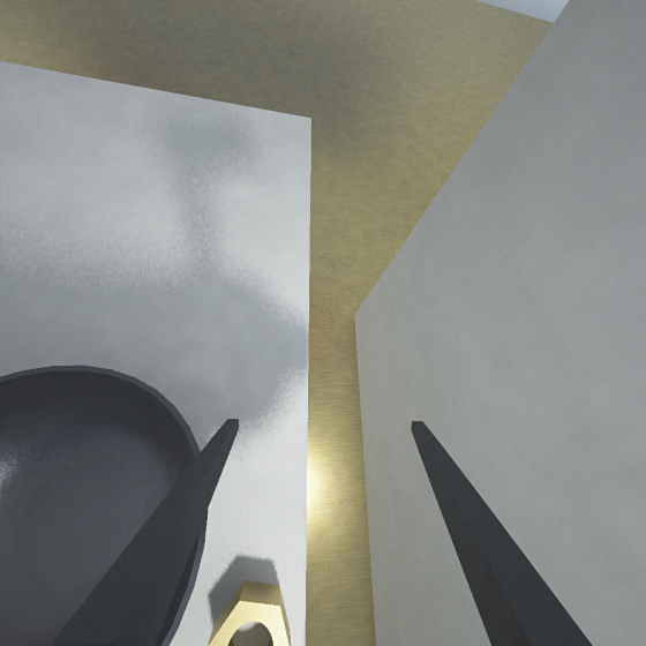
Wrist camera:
please estimate depth for the nut located at x=249, y=608
Give it in centimeters. Leave out the unit. -> 13.5
How far off is the bowl located at x=81, y=490 from whoever took this picture (centimeters)? Leave out the unit. -> 15.4
Is the camera closer to the spot at x=449, y=622 than to the spot at x=142, y=32? -> yes
How far does the spot at x=543, y=310 lie from the point of view of this shot (centimeters)? Leave out the unit. -> 26.7
Which one is closer up, the spot at x=76, y=7 or the spot at x=549, y=354? -> spot at x=549, y=354
Depth estimate for the spot at x=636, y=291, please. Give it in centimeters. Leave out the unit. -> 19.8
Depth of the spot at x=279, y=203 from the viewer (centimeters)? Leave out the unit. -> 27.6
